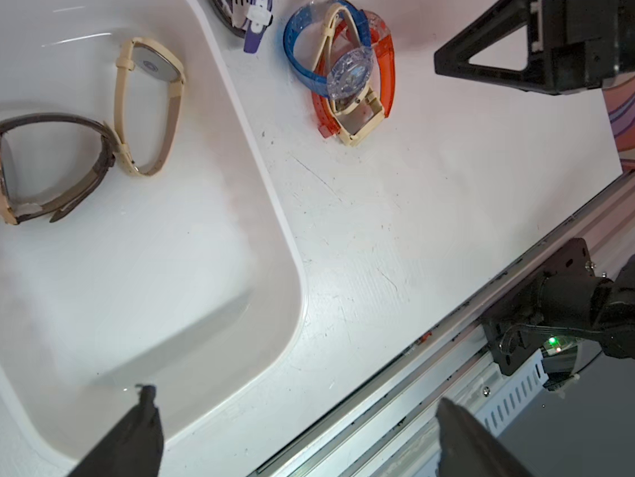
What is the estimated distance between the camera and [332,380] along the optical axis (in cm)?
33.4

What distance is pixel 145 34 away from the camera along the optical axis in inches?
9.74

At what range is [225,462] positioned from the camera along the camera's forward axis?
0.288 metres

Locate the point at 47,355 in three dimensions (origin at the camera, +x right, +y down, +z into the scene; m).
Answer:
(-0.167, 0.067, 0.228)

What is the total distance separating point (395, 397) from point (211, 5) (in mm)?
352

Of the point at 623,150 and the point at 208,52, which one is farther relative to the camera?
the point at 623,150

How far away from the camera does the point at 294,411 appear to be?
1.036 feet

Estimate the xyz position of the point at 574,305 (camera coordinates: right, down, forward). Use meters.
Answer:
(0.259, 0.062, 0.407)

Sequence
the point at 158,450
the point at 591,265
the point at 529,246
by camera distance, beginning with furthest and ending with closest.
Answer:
the point at 591,265 → the point at 529,246 → the point at 158,450

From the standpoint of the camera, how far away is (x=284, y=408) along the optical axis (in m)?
0.311

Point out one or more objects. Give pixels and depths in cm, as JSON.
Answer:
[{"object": "storage box", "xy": [131, 291], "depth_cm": 25.1}, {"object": "brown-strapped watch", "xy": [45, 165], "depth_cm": 22.5}, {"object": "cream watch", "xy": [150, 103], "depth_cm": 25.6}]

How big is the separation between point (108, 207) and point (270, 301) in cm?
12.6

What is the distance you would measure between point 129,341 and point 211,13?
232mm

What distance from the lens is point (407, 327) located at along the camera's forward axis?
373 millimetres

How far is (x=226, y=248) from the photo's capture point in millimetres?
283

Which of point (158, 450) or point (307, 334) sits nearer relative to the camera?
point (158, 450)

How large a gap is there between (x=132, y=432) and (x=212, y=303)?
0.193m

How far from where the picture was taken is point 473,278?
418 mm
